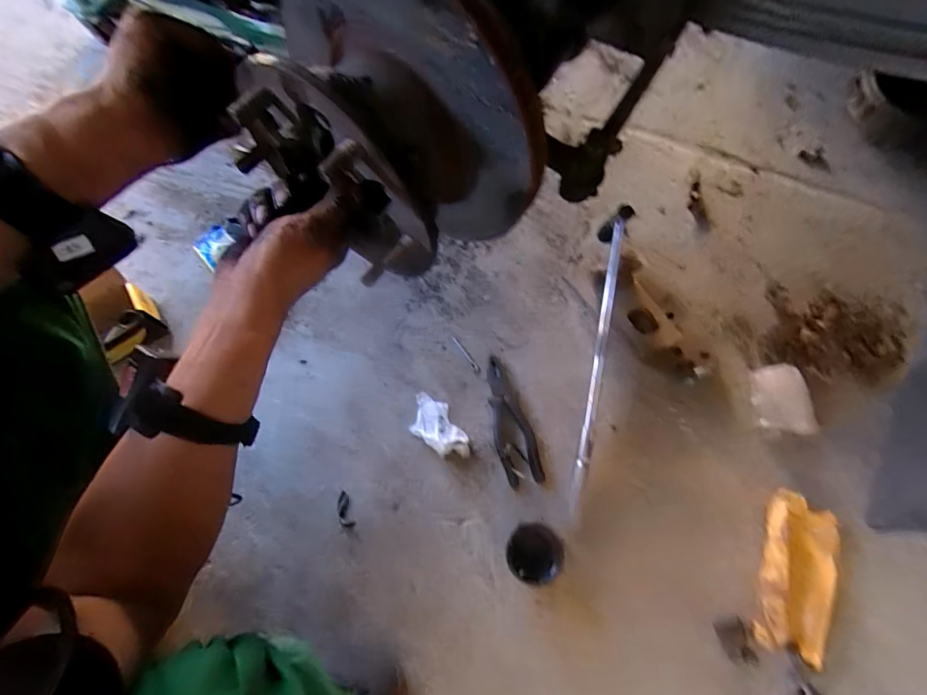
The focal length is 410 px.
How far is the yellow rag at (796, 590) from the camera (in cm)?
51.5
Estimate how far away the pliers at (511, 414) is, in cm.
60.6
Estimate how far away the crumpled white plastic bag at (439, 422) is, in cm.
59.8
